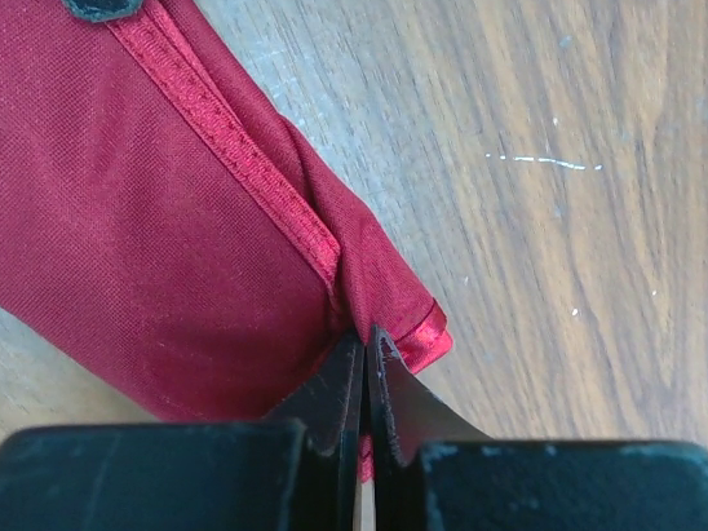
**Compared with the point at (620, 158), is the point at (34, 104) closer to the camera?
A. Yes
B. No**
A.

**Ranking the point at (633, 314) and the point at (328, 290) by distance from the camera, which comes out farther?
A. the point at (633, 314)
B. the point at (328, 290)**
A.

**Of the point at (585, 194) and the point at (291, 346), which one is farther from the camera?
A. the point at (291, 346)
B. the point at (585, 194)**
B.

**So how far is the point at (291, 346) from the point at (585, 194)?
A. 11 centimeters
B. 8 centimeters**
A.

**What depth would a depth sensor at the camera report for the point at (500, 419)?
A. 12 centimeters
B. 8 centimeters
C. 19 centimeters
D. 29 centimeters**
C.

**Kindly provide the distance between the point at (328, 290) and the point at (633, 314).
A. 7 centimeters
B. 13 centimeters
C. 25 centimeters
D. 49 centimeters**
B.

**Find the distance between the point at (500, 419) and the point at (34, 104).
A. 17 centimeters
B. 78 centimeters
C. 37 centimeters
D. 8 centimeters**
A.

